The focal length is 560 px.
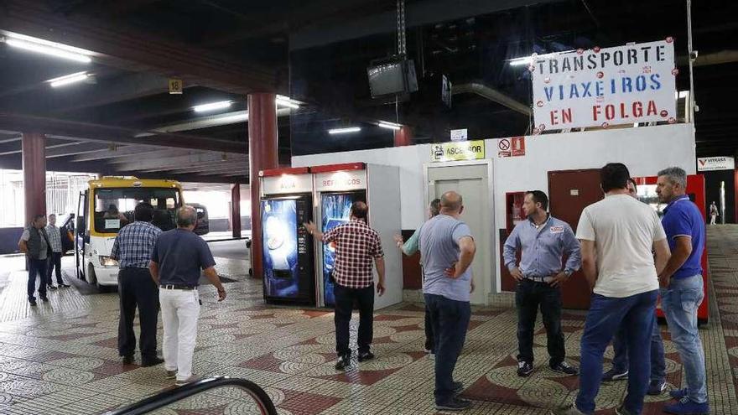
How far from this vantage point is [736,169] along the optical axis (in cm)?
3500

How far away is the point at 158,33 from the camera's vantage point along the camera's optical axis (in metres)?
9.77

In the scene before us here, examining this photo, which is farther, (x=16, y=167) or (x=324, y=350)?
(x=16, y=167)

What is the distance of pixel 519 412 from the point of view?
13.6 ft

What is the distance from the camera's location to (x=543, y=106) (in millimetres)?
7816

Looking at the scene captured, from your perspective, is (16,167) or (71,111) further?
(16,167)

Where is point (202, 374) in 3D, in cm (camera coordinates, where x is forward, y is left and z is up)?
(551, 163, -164)

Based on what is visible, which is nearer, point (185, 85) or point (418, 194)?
point (418, 194)

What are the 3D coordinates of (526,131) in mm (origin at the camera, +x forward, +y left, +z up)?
(10578, -2964, 1439)

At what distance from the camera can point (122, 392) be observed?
5039 millimetres

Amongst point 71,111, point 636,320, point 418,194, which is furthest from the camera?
point 71,111

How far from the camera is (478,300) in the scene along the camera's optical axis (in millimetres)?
8711

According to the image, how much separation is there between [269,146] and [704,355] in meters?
9.51

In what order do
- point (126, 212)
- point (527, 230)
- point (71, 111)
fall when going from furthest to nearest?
point (71, 111) → point (126, 212) → point (527, 230)

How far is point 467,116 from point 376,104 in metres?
2.40

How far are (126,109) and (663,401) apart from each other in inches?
644

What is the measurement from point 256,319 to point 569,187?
15.9 feet

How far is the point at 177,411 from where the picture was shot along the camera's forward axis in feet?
14.9

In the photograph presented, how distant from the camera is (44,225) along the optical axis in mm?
11242

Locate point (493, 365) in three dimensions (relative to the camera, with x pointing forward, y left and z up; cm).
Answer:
(541, -120, -153)

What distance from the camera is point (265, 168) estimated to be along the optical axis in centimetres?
1273

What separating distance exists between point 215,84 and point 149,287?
6.46 meters

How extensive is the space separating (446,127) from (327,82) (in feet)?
11.9
